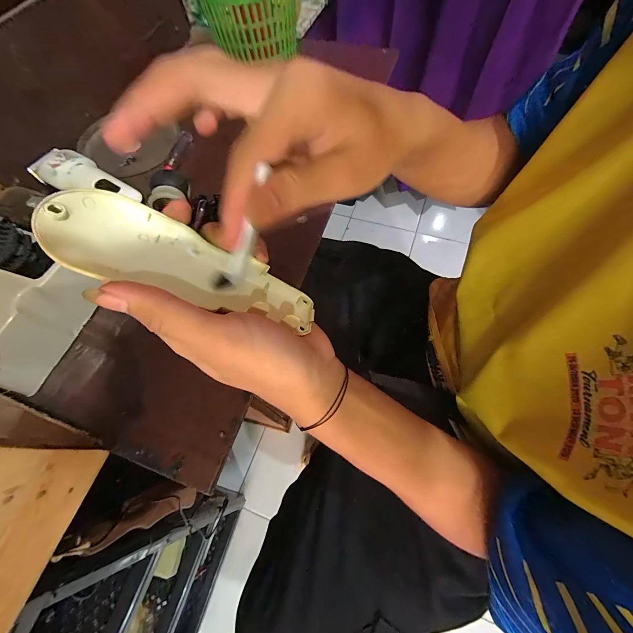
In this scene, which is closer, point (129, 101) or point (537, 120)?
point (129, 101)

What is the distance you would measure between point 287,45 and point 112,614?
0.807 meters

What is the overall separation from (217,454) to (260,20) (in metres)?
0.451

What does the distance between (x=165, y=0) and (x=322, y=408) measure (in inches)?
27.60

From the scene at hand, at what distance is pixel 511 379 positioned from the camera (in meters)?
0.228

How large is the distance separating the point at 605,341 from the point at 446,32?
1.019 m

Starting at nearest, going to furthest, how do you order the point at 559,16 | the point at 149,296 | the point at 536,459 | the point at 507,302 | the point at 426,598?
the point at 149,296 → the point at 536,459 → the point at 507,302 → the point at 426,598 → the point at 559,16

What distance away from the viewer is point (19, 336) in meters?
0.244

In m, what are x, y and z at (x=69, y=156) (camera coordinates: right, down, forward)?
(-0.286, -0.185, 0.343)

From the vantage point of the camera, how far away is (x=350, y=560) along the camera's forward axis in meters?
0.316

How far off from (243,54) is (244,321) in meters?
0.399

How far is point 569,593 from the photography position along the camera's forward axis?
16.1 cm

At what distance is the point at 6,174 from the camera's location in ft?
1.159

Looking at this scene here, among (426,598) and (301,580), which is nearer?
(426,598)

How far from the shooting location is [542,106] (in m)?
0.255

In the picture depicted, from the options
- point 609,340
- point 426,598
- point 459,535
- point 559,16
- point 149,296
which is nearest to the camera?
point 149,296

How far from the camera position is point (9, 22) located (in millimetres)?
318

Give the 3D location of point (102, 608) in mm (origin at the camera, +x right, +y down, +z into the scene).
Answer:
(-310, 423, 429)

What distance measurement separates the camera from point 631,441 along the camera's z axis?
0.152m

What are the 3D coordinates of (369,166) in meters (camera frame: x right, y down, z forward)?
(0.028, -0.079, 0.157)

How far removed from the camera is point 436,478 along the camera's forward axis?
0.196 m

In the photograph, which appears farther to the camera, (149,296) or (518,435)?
(518,435)

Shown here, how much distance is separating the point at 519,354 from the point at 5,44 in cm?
59.1
